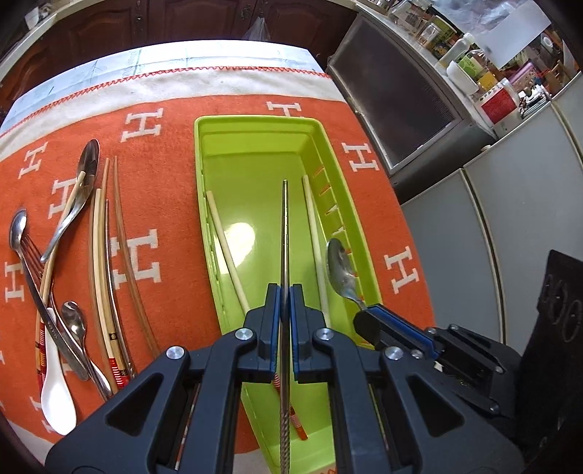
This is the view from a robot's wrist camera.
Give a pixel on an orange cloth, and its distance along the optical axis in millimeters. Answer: (175,263), 163 mm
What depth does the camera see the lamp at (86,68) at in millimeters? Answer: Lamp not found.
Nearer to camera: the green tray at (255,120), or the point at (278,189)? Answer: green tray at (255,120)
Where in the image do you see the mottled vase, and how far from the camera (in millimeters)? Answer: No mottled vase in view.
